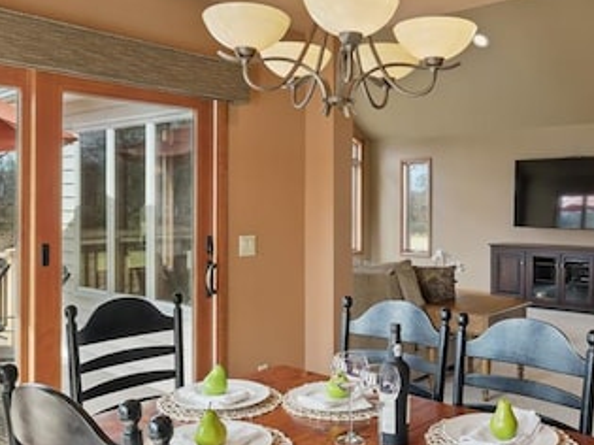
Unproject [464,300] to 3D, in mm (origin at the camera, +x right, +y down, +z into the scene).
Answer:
(1448, 672, 5295)

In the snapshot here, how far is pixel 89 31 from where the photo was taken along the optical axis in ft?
9.92

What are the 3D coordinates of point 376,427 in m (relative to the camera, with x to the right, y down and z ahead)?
(0.24, 0.60, 1.85)

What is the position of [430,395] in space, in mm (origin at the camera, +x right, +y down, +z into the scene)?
(535, 684, 2463)

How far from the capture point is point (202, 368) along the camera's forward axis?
3.67 m

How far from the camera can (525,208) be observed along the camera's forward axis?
8624mm

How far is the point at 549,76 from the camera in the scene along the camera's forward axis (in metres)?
7.39

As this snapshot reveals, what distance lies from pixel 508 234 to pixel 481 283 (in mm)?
849

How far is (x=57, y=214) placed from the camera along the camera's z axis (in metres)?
3.07

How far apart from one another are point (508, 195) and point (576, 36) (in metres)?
2.79

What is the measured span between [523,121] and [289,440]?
25.0ft

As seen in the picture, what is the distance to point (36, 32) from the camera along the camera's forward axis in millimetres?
2840

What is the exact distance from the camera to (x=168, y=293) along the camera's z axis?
11.8 feet

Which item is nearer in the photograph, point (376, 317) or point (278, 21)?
point (278, 21)

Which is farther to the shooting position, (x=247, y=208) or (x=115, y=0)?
(x=247, y=208)

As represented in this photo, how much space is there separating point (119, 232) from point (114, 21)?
107cm

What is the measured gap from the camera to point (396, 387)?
162 cm

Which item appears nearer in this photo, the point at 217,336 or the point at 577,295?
the point at 217,336

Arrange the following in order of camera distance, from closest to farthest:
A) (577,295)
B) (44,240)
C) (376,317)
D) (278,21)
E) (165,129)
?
(278,21)
(376,317)
(44,240)
(165,129)
(577,295)

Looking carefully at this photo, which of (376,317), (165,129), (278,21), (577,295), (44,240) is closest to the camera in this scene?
(278,21)

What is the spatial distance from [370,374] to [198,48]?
245cm

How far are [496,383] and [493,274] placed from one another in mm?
7016

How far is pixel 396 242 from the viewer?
10.2 metres
